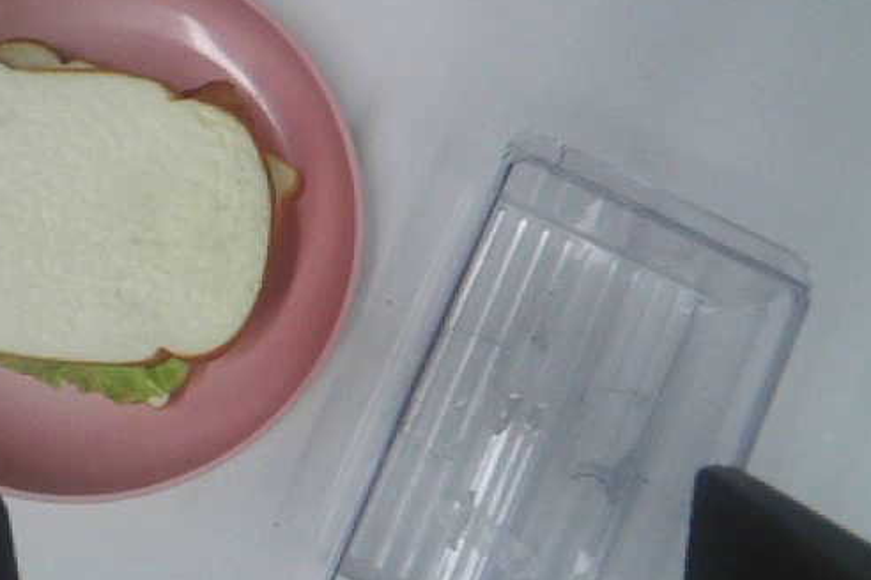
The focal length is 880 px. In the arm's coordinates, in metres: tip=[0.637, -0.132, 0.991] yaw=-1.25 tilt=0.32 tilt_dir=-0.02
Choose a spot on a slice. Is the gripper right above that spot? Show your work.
Slice: at (75, 216)
Where the gripper would land: (259, 349)
Error right in the image ~ -0.067 m
Error up in the image ~ 0.051 m
Image right, in the arm's axes = (cos(yaw), sin(yaw)) = (cos(-1.25), sin(-1.25)) = (0.315, -0.949)
Image up, in the arm's axes = (-sin(yaw), cos(yaw)) = (0.949, 0.315)
Move = error right * image right + error up * image up = -0.067 * (0.315, -0.949) + 0.051 * (0.949, 0.315) = (0.027, 0.080) m
Goal = tip + move = (0.637, -0.132) + (0.027, 0.080) = (0.664, -0.052) m
Length of the move = sqrt(0.027**2 + 0.080**2) = 0.084 m
Lined up (within 0.02 m)? 0.084 >= 0.02, so no
